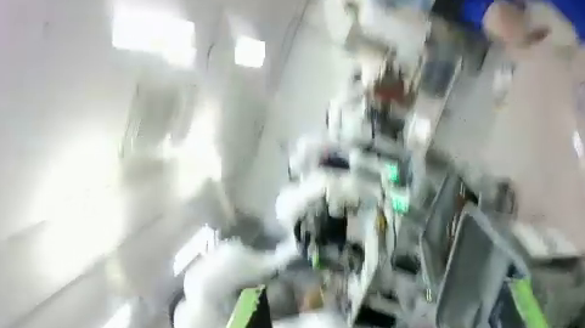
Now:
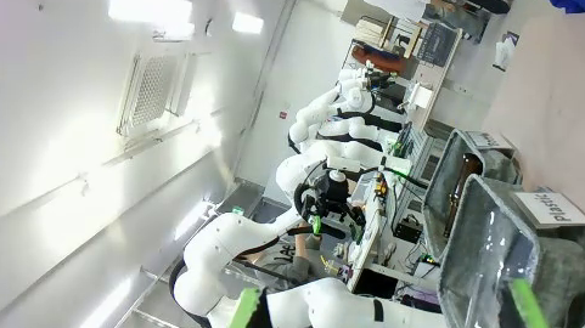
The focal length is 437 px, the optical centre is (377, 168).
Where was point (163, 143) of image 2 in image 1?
[164, 171]
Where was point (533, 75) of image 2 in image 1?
[528, 108]
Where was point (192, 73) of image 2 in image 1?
[194, 102]
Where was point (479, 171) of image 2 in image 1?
[475, 203]
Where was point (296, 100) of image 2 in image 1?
[296, 130]
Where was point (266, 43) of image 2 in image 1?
[268, 73]
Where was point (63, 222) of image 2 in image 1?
[64, 247]
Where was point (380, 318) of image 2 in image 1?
out of view
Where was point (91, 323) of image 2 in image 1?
out of view
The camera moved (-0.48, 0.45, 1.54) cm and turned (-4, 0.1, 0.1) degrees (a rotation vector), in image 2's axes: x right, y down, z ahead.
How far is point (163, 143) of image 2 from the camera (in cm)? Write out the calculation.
In image 1: (164, 171)
Lens distortion: too large to triangulate
Estimated depth ≈ 329.0 cm
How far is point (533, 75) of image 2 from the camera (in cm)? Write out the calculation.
In image 1: (528, 108)
Lens distortion: too large to triangulate
Estimated depth ≈ 85.6 cm
